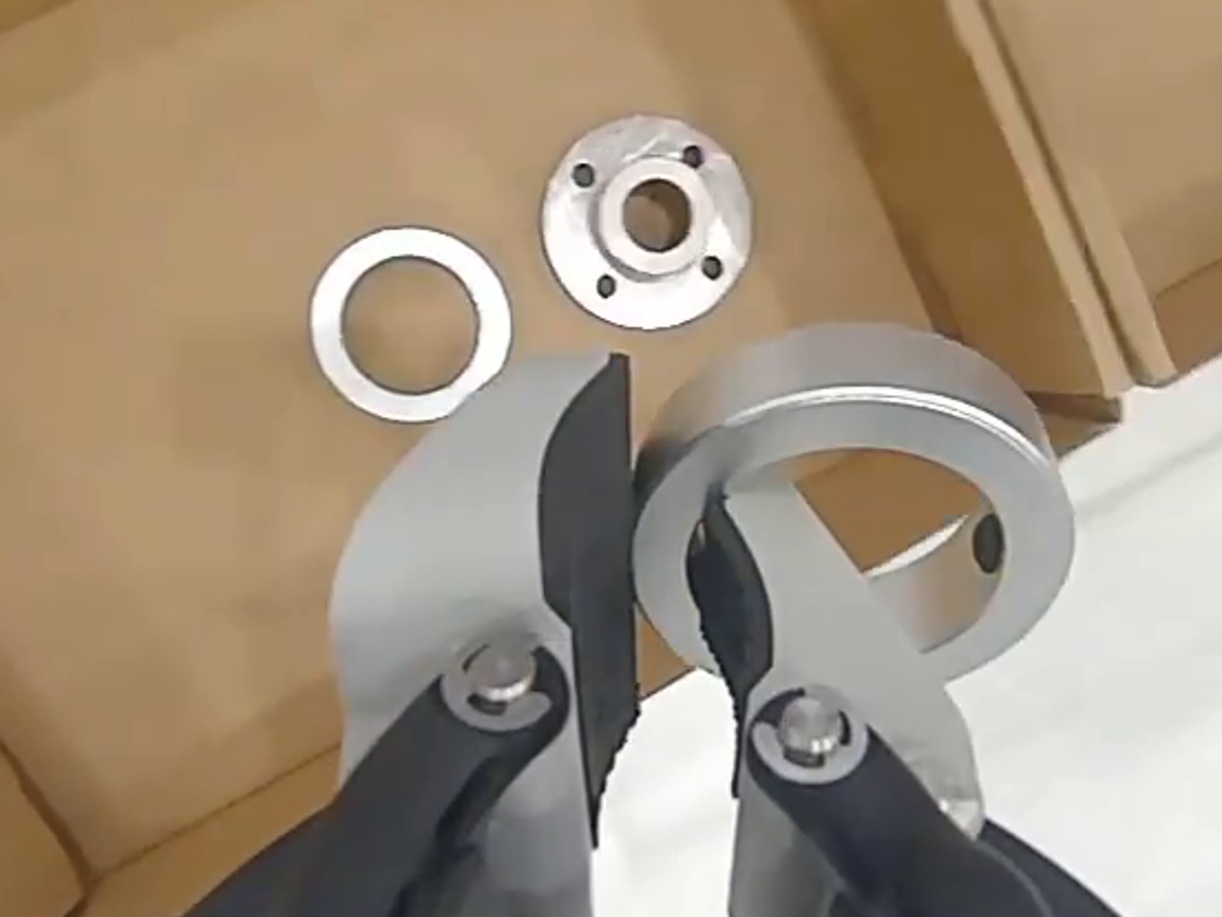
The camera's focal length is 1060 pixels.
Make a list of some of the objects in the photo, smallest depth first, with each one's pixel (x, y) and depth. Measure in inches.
silver metal bolt: [812, 730], 3.6 in
silver metal bolt: [498, 675], 3.6 in

